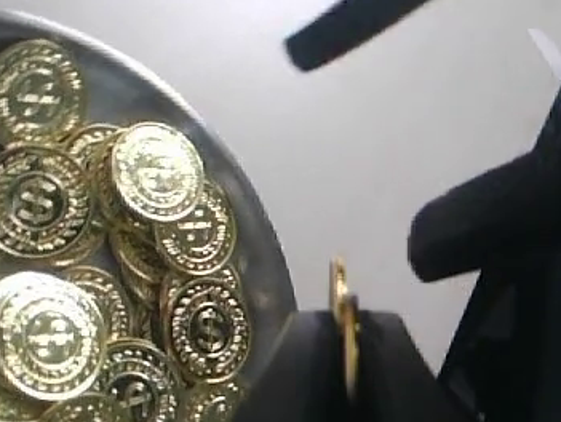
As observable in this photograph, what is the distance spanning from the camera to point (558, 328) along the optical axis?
437mm

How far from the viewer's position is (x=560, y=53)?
50.1 centimetres

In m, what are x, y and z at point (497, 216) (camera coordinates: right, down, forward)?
(0.034, 0.001, 0.121)

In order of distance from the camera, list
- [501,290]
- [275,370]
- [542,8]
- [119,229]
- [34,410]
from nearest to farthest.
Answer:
[275,370] < [34,410] < [119,229] < [501,290] < [542,8]

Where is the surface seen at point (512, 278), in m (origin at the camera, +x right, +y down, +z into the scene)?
(0.130, 0.038, 0.438)

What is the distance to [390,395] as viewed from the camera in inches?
3.57

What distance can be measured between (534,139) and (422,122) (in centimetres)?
10.6

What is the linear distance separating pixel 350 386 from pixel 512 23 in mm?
410

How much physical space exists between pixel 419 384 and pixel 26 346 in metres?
0.157

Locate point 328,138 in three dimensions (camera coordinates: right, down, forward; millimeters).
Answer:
(21, -31, 335)

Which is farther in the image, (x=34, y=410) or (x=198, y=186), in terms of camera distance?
(x=198, y=186)

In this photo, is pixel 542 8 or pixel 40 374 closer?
pixel 40 374

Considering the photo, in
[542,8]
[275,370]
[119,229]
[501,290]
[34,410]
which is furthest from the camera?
[542,8]

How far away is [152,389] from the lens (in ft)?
0.813

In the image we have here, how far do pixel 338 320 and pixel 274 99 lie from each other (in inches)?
8.49

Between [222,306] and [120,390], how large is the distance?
0.045m

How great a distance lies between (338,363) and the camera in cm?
10.2

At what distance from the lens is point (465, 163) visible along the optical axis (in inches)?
15.74

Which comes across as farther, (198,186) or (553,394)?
(553,394)

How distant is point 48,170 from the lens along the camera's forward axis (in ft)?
0.792

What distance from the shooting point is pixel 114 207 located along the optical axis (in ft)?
0.829

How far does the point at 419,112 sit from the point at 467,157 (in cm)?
4.1

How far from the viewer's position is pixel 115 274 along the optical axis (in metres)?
0.256
